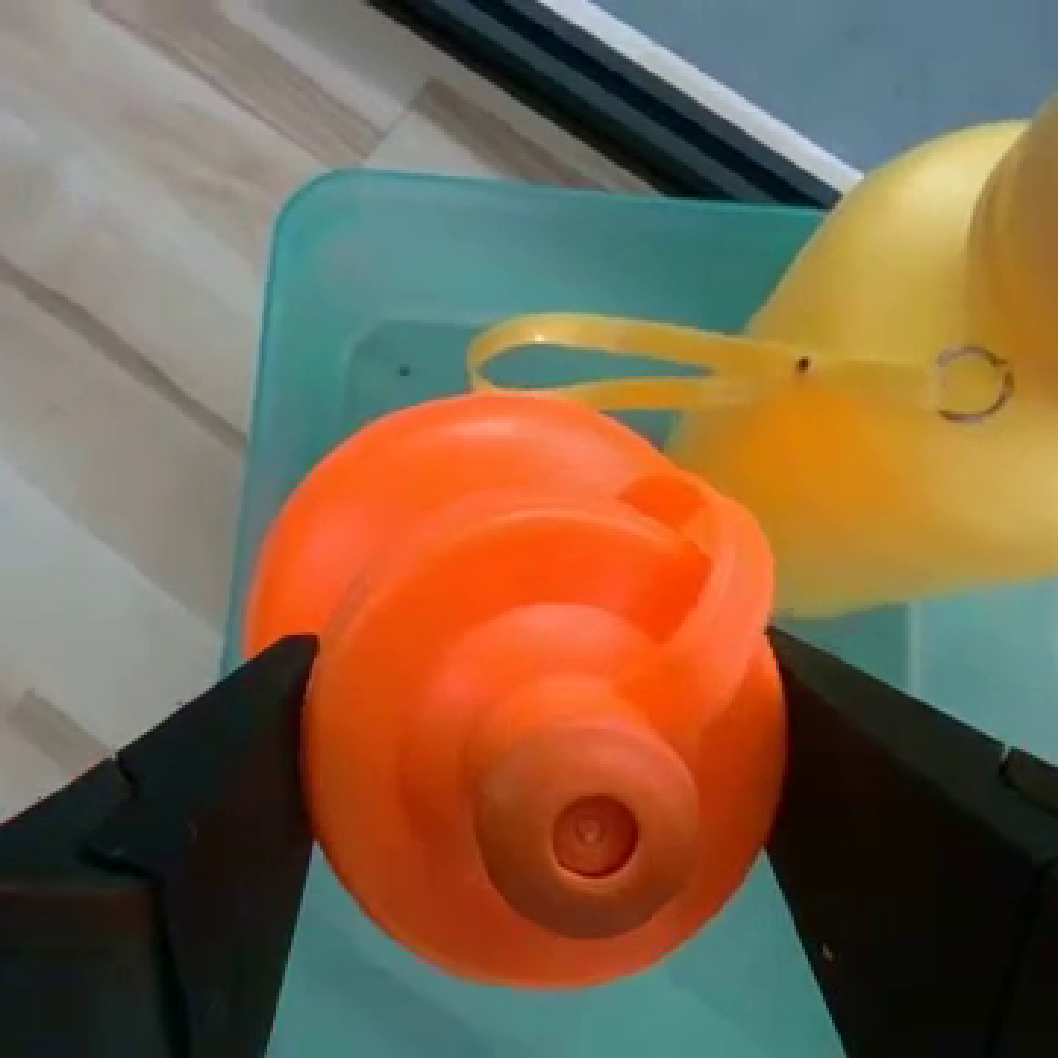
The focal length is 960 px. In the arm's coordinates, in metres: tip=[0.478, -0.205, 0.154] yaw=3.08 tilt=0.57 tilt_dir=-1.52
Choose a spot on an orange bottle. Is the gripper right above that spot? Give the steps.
Orange bottle: at (524, 721)
Where the gripper would land: (550, 692)
Offset right in the picture: about -0.003 m
Offset up in the picture: about -0.003 m
Picture right, in the arm's axes = (cos(yaw), sin(yaw)) = (cos(3.08), sin(3.08)) = (-0.998, 0.062)
Picture up, in the arm's axes = (-sin(yaw), cos(yaw)) = (-0.062, -0.998)
Move = offset right * picture right + offset up * picture up = -0.003 * (-0.998, 0.062) + (-0.003) * (-0.062, -0.998) = (0.003, 0.003) m
Target = tip + move = (0.478, -0.205) + (0.003, 0.003) = (0.481, -0.202) m
Distance to move = sqrt(0.003^2 + 0.003^2) = 0.004 m
Lined up (within 0.02 m)? 0.004 < 0.02, so yes
